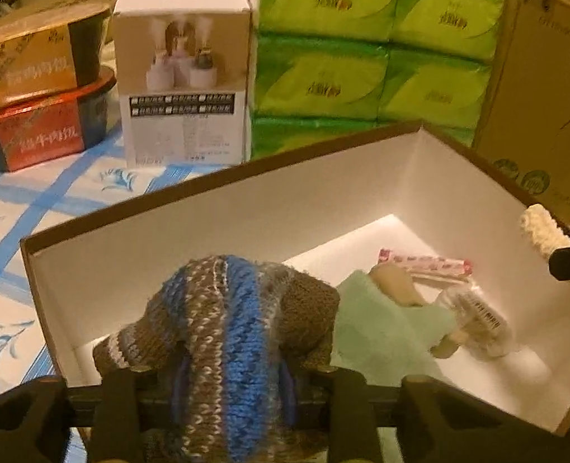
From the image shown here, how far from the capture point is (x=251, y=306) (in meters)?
0.13

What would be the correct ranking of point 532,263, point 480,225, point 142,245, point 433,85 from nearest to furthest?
point 142,245 → point 532,263 → point 480,225 → point 433,85

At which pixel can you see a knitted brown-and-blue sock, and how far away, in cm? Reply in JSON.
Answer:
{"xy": [230, 338], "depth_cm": 12.4}

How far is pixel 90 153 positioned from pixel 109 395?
44.6cm

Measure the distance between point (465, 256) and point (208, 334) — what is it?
1.044ft

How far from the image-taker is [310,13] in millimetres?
341

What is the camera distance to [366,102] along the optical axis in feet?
1.33

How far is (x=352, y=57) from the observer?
0.38m

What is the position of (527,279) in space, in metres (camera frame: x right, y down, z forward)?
(0.212, 0.038, 0.318)

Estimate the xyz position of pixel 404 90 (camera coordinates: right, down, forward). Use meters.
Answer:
(0.127, -0.145, 0.405)

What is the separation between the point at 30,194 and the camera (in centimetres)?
39.7

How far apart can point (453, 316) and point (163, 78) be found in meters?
0.34

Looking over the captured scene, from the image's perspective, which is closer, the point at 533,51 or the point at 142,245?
the point at 142,245

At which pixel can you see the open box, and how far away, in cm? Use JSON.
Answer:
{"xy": [191, 215], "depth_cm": 26.3}

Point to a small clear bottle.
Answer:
(479, 321)

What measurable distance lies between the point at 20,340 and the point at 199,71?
29.8cm

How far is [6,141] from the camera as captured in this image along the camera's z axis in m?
0.40

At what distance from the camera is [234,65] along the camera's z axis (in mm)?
388

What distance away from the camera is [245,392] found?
0.11m

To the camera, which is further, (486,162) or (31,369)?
(486,162)
